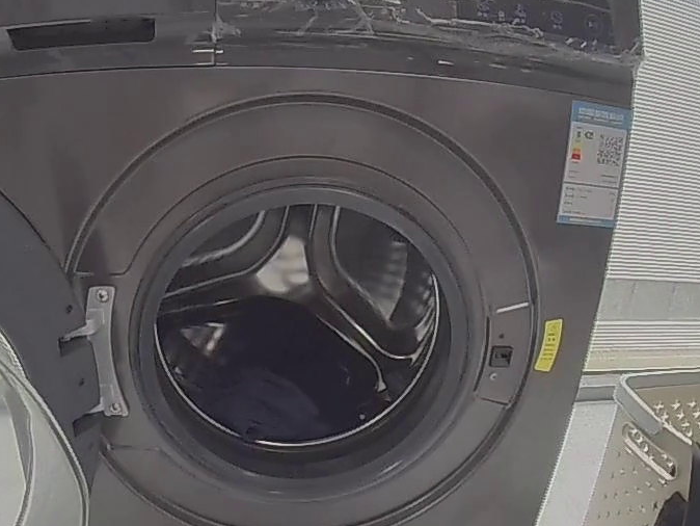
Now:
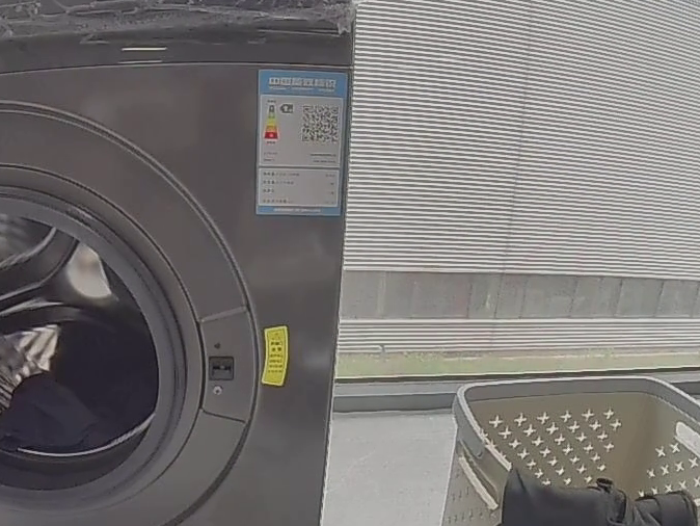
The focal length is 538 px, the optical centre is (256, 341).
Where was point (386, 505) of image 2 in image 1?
hidden
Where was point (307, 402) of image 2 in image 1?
[563, 388]
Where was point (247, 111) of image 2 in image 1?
[562, 134]
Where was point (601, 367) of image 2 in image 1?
[669, 364]
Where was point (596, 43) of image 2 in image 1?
[678, 64]
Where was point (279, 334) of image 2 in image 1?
[556, 326]
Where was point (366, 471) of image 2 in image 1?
hidden
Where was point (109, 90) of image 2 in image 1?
[455, 101]
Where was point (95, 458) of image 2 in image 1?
[334, 446]
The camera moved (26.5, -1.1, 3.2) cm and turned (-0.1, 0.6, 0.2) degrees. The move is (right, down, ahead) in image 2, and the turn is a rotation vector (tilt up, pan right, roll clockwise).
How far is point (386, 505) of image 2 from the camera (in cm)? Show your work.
Same point in image 1: hidden, so can't triangulate
Depth ≈ 98.9 cm
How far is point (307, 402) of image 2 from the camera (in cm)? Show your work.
Same point in image 1: (563, 388)
Lens distortion: too large to triangulate
Depth ≈ 47.8 cm
